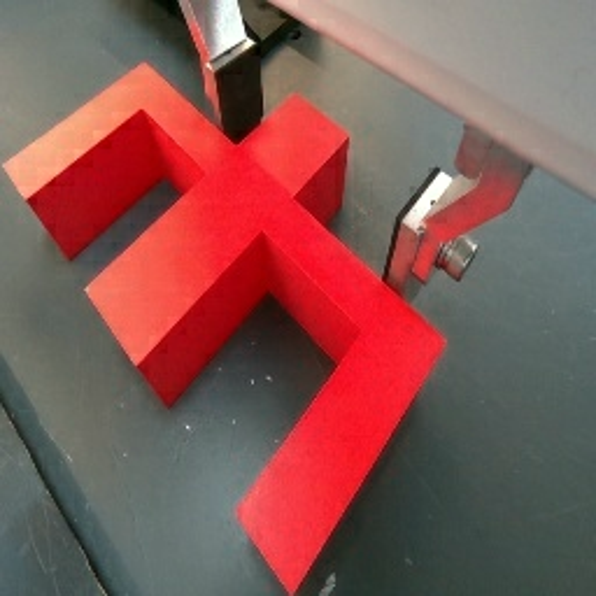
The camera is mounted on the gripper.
Need depth of pixel column 371, row 355 from the camera. No need to be exact. 11 centimeters.
Looking at this photo, is pixel column 306, row 401 farther from the camera than pixel column 492, row 129? (Y/N) Y.
Under 20 centimeters from the camera, pixel column 338, row 313? (Y/N) Y.
How far does the camera sit from pixel column 271, row 473? No need to be exact. 9 centimeters.
What distance separates pixel column 38, row 157 from the camera? No need to be exact. 14 centimeters.
At what distance from the camera does pixel column 385, row 245 appear? No need to be exact. 16 centimeters.
